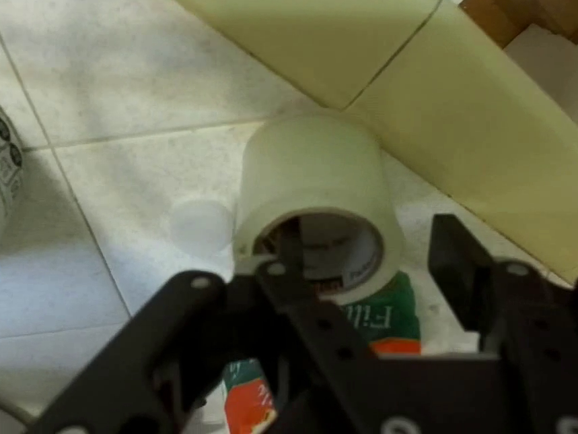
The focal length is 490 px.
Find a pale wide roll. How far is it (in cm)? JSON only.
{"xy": [313, 182], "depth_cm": 15.1}
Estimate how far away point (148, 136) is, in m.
0.190
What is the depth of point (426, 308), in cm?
27.2
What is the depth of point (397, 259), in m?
0.161
